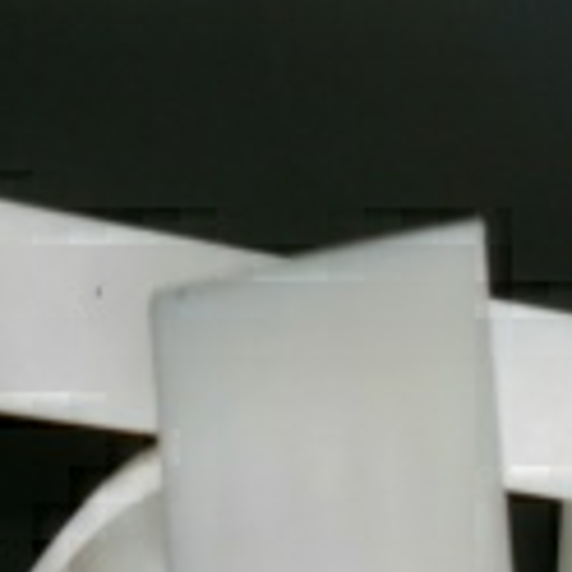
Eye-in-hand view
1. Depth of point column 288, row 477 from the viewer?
About 81 mm
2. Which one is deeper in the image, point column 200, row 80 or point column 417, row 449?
Point column 200, row 80
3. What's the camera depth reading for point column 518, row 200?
About 172 mm
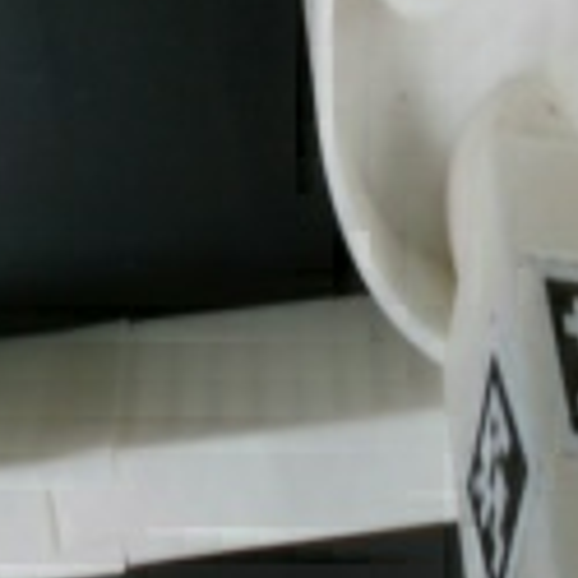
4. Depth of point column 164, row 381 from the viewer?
About 177 mm
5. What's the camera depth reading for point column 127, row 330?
About 187 mm
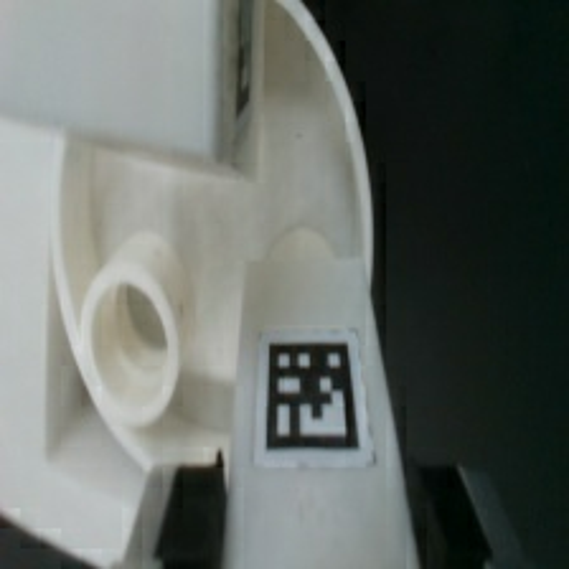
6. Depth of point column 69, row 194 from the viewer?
About 136 mm
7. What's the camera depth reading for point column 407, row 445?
About 167 mm
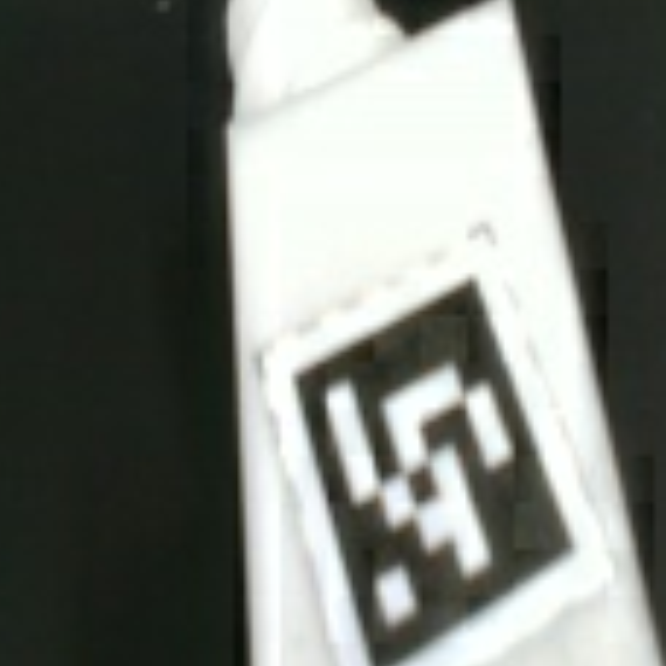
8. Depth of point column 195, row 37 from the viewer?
About 158 mm
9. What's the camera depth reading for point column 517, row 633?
About 77 mm
